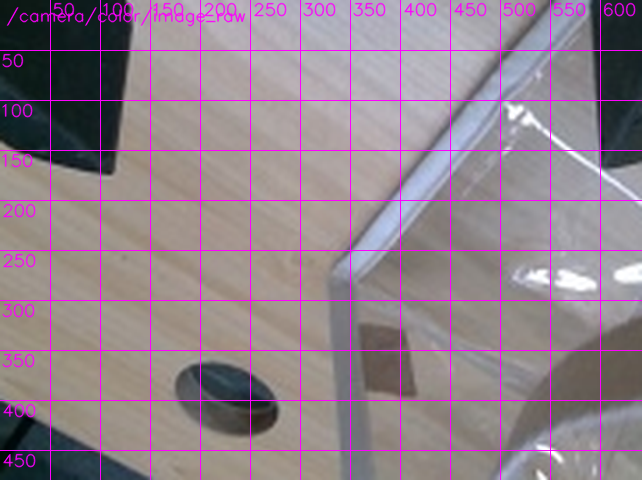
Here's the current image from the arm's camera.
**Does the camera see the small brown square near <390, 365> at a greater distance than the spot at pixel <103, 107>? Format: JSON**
{"result": true}

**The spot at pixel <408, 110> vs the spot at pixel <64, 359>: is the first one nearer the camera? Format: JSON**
{"result": true}

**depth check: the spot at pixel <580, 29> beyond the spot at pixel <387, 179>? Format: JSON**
{"result": false}

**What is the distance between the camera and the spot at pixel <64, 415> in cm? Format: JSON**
{"result_cm": 40.7}

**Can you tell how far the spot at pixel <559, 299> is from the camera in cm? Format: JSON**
{"result_cm": 28.5}

